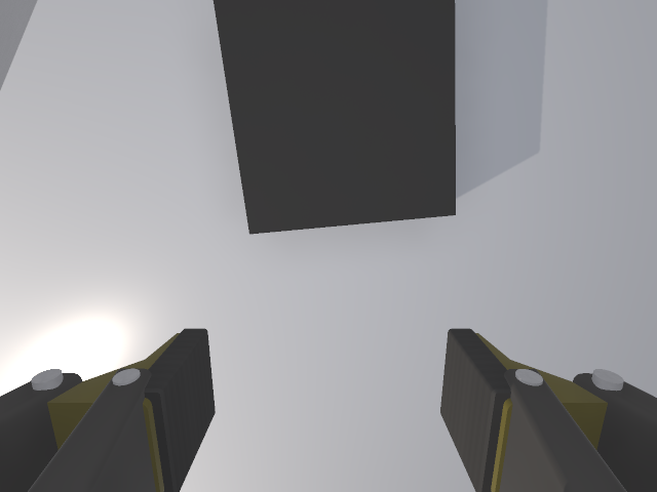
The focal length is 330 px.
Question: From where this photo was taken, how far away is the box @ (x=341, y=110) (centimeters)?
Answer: 18.0 cm

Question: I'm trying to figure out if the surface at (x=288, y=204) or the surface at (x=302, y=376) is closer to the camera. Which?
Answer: The surface at (x=288, y=204)

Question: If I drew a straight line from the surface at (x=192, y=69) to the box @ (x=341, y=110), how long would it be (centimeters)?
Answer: 10.1 cm

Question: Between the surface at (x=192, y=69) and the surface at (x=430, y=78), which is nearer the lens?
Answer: The surface at (x=430, y=78)

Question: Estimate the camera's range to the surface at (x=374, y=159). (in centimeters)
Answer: 18.6 cm

